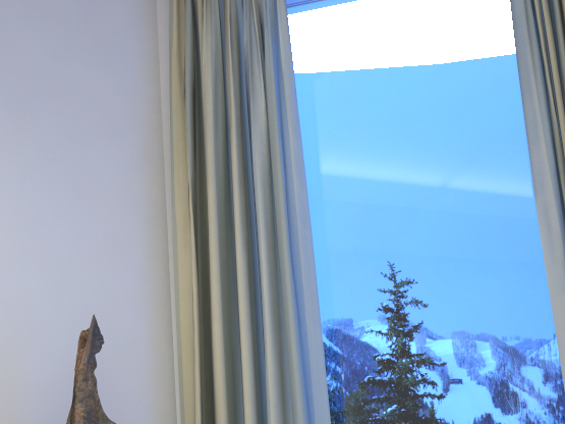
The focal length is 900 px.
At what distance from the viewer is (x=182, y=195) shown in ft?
7.88

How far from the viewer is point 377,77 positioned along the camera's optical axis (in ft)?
8.05

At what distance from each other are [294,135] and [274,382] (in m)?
0.64

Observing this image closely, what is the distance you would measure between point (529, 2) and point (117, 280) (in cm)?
124

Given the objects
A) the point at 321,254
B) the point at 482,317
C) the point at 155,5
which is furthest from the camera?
the point at 155,5

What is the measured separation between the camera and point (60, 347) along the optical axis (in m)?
2.22

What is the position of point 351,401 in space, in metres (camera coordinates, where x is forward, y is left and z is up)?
(2.27, -0.18, -0.48)

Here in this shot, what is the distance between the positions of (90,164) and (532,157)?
1124mm

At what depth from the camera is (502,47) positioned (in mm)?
2374

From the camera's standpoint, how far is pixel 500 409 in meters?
2.16

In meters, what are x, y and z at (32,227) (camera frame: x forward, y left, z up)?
(2.27, 0.63, -0.04)

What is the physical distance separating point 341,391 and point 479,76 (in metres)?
0.89

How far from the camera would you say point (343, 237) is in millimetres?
2377

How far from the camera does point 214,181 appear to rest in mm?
2338

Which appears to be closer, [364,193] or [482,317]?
[482,317]

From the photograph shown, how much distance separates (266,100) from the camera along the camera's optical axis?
239 cm

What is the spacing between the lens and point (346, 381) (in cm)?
229

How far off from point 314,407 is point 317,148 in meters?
0.70

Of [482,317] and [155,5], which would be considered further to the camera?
[155,5]

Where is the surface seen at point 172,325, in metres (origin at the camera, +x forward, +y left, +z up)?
(2.37, 0.29, -0.30)

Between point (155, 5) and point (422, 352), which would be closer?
point (422, 352)

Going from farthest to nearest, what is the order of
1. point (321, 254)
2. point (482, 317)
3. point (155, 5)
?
point (155, 5) → point (321, 254) → point (482, 317)

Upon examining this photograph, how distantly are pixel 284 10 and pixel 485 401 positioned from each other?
3.74ft
